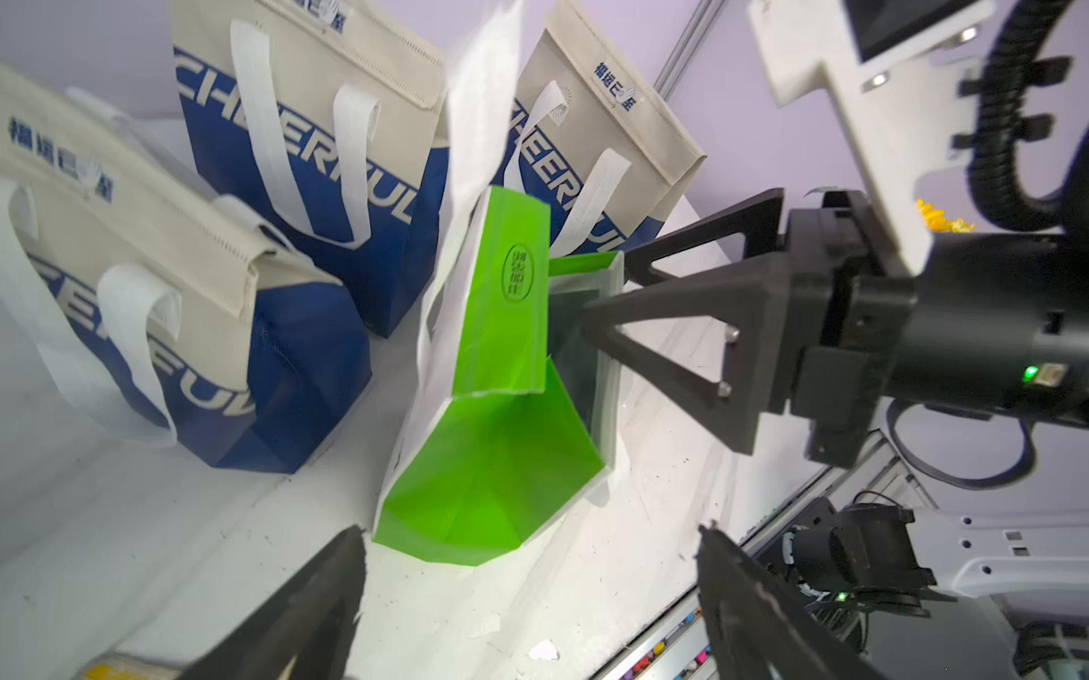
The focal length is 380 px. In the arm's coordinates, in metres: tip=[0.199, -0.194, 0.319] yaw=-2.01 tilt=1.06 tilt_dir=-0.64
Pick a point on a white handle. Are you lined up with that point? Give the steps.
White handle: at (88, 388)
Where the gripper would land if lowered vertically: (422, 579)
Offset right in the image ≈ -0.222 m
Offset up in the image ≈ 0.090 m
Image right, in the arm's axes = (cos(yaw), sin(yaw)) = (cos(-2.01), sin(-2.01)) = (-0.425, -0.905)
Image up, in the arm's axes = (-sin(yaw), cos(yaw)) = (0.905, -0.425)
Move = offset right · image right + offset up · image up = -0.222 · (-0.425, -0.905) + 0.090 · (0.905, -0.425) = (0.176, 0.163) m
Goal = tip + move = (0.199, -0.194) + (0.176, 0.163) = (0.375, -0.031) m
Length of the move = √(0.176² + 0.163²) = 0.240 m
Lined up (within 0.02 m)? 0.240 ≥ 0.02, so no
